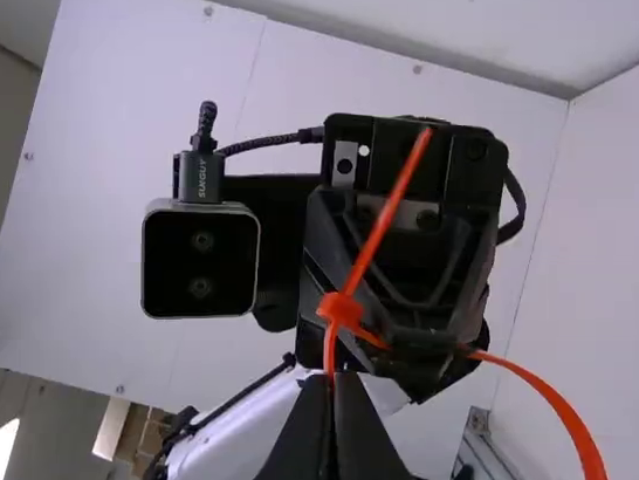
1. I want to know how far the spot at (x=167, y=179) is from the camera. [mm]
The depth is 858 millimetres.
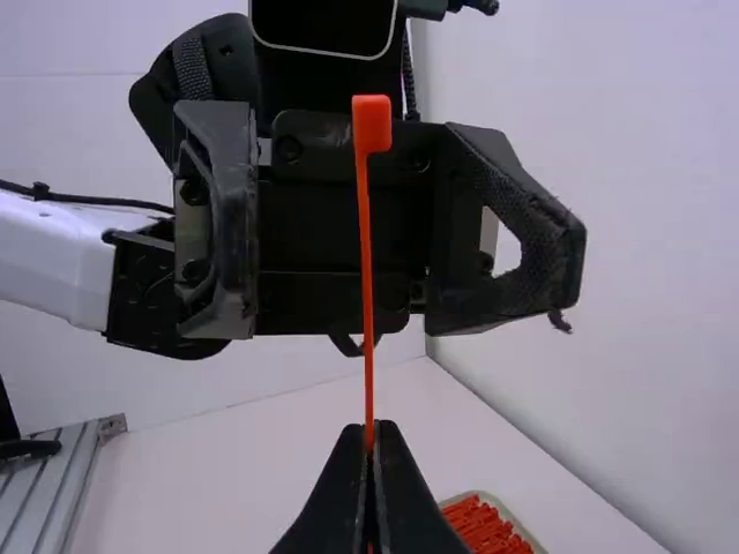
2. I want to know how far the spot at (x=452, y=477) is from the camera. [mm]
The depth is 652 millimetres.
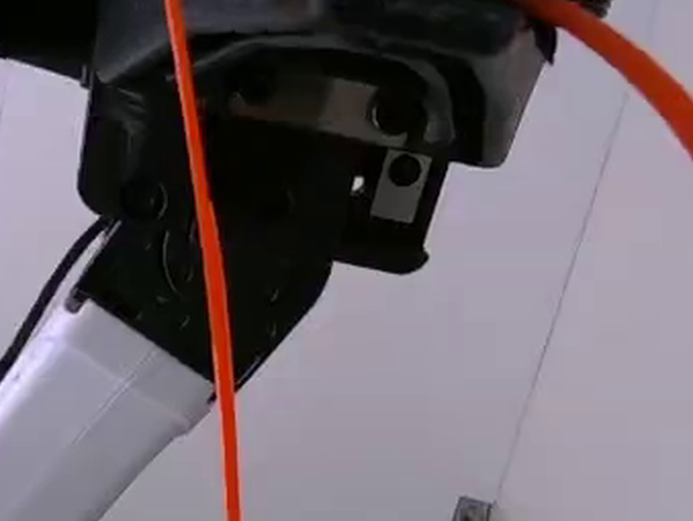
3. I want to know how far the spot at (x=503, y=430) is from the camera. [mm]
The depth is 871 millimetres.
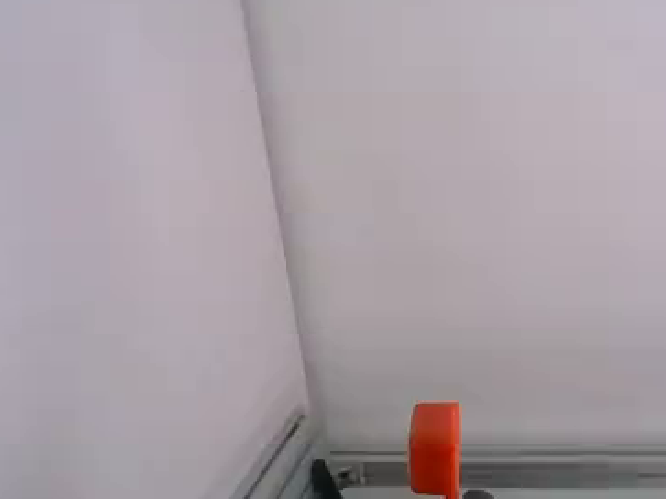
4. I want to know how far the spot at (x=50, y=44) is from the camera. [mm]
The depth is 572 millimetres.
